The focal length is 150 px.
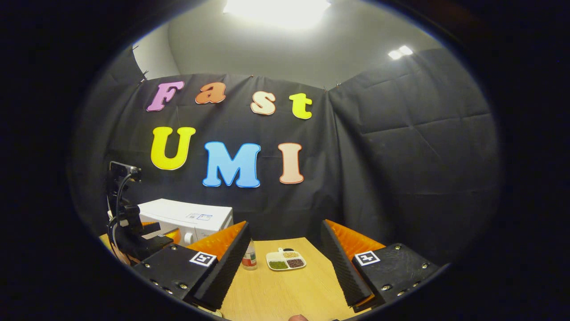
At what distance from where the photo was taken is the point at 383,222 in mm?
568

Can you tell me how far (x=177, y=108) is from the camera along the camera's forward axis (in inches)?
30.25

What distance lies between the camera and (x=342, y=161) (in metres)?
0.858

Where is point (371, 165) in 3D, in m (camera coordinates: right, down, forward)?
(0.457, 0.007, 0.668)

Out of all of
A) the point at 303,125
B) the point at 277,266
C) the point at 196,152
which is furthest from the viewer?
the point at 303,125

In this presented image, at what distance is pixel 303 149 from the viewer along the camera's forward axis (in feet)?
3.231

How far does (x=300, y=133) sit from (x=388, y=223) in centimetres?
86.5

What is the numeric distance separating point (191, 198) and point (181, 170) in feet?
0.705

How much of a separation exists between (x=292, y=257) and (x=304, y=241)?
0.190 meters

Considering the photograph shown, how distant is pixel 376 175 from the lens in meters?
0.639

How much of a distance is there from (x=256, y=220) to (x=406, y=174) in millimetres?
877

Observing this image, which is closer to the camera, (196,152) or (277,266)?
(277,266)

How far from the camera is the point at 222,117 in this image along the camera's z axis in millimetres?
869

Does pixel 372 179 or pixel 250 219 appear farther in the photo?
pixel 250 219

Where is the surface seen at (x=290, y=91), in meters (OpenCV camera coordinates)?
(0.042, -0.687, 1.059)

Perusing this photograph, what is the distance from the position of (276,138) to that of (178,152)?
2.230 ft

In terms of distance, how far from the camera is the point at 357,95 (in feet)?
2.461

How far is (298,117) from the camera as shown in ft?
3.354

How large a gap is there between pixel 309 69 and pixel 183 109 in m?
1.399

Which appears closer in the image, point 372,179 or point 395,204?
point 395,204

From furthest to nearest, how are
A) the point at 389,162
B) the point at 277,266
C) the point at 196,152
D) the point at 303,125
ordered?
the point at 303,125 → the point at 196,152 → the point at 389,162 → the point at 277,266

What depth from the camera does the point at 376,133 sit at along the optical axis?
621 mm

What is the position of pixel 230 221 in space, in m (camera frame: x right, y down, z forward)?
(-0.242, 0.288, 0.555)
